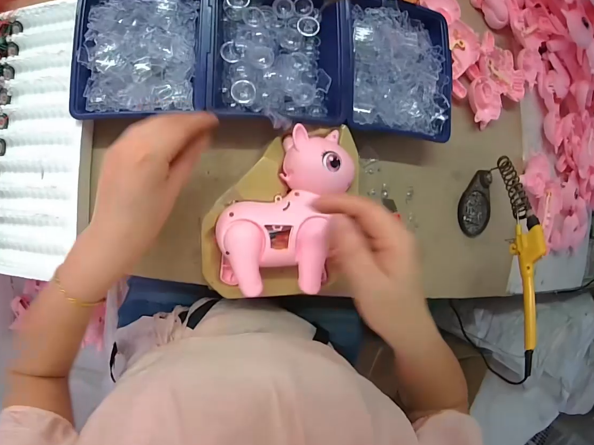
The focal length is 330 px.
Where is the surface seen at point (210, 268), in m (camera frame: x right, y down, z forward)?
(-0.086, 0.047, 0.321)

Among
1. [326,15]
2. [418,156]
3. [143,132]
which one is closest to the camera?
[143,132]

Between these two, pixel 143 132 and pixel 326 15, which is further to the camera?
pixel 326 15

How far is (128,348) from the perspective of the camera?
1.324 ft

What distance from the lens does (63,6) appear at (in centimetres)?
25.3

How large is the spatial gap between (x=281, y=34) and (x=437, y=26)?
20.5cm

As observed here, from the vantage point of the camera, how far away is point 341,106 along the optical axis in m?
0.325

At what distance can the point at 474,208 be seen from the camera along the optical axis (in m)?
0.447

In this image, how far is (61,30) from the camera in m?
0.275

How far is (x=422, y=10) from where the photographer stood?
12.76 inches

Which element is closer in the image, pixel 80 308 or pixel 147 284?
pixel 80 308

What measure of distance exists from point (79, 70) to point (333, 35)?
275 millimetres

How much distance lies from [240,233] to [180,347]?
0.134 metres

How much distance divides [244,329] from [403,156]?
0.969ft

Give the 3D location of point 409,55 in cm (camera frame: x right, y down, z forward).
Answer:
(14.4, -18.8, 33.6)

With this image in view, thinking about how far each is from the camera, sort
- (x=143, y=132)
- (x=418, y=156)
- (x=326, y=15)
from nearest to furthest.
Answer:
(x=143, y=132) → (x=326, y=15) → (x=418, y=156)

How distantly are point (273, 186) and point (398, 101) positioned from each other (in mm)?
183

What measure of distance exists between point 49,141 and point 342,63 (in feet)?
1.137

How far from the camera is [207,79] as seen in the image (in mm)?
287

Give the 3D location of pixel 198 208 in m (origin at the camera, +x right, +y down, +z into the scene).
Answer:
(-0.108, -0.016, 0.352)

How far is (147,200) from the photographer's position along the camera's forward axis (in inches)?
8.20

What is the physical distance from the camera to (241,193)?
0.321 metres

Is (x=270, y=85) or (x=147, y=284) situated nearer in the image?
(x=270, y=85)
